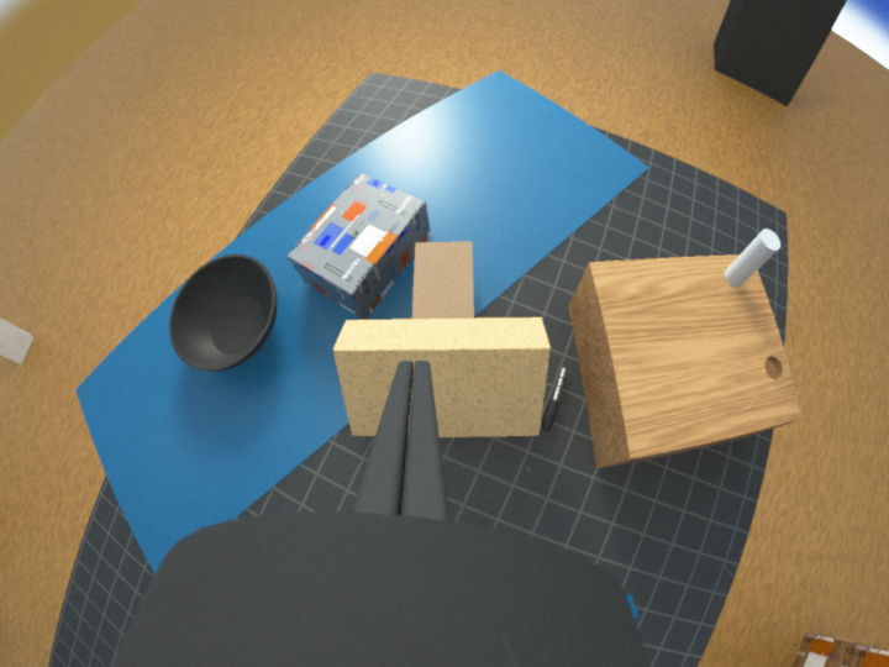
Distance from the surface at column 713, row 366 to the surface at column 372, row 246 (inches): 11.0 inches
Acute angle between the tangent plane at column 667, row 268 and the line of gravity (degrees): 90°
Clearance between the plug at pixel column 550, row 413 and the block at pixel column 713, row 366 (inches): 0.5 inches
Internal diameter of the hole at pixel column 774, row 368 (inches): 0.8 inches
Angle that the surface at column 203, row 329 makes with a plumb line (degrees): 50°
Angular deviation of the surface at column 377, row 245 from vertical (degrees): 90°
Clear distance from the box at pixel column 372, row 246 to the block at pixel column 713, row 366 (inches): 5.7 inches
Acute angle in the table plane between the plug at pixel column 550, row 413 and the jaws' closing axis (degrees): 68°
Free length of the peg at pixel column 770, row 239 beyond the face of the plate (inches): 2.3 inches
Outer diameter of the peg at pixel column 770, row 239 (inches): 0.7 inches
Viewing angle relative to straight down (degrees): 22°
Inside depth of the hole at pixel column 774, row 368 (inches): 0.3 inches
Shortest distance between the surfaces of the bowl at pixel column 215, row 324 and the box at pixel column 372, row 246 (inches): 0.8 inches
